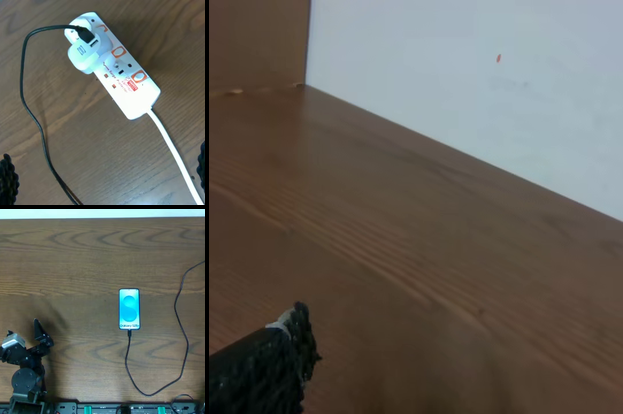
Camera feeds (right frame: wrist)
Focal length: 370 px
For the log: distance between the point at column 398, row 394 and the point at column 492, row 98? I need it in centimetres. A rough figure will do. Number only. 47
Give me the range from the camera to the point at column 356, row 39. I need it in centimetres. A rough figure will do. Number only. 67
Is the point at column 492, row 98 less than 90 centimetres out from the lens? Yes.
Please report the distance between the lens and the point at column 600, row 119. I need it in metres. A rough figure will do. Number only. 0.52
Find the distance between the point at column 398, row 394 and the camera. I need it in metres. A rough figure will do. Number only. 0.26
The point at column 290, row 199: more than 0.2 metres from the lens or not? Yes.
